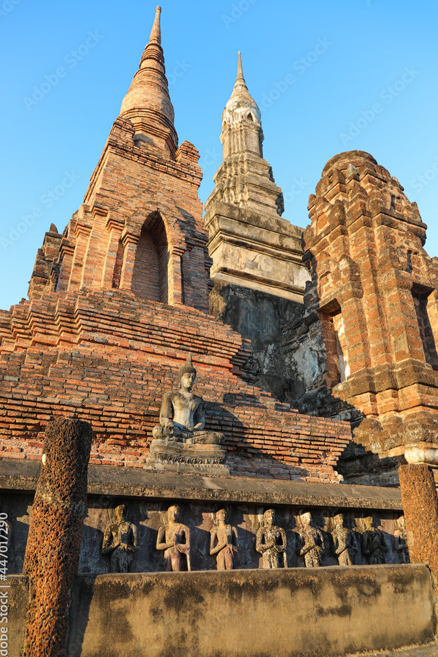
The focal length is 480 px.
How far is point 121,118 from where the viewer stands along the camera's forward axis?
1300 cm

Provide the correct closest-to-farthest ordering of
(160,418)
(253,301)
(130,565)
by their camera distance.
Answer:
(130,565)
(160,418)
(253,301)

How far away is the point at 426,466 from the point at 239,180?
19751 millimetres

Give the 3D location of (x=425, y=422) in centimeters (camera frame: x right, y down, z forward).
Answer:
(399, 181, 921)

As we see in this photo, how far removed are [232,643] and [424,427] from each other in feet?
23.0

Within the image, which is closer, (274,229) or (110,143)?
(110,143)

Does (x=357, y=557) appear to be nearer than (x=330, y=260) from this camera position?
Yes

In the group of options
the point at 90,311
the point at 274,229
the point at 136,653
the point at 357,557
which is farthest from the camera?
the point at 274,229

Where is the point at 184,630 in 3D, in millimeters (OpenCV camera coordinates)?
(-224, 1983, 3123)

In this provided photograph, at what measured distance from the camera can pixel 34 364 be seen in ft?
25.2

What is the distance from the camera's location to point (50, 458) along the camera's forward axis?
310 centimetres

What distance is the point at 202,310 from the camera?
12.1 meters

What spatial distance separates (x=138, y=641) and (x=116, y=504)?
139 centimetres

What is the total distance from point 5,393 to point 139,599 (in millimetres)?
4251

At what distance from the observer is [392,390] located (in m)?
9.95

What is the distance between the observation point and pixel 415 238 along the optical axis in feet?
40.4

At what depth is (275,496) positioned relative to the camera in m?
4.80

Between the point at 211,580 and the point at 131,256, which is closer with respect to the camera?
the point at 211,580

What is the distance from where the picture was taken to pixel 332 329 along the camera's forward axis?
12370 millimetres

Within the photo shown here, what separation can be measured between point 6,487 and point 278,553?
2.56 metres

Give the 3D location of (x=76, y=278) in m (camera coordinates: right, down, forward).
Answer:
(-3.40, -1.18, 11.37)

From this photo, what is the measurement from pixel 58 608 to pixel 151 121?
14.5 m

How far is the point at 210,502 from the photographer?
4.56 m
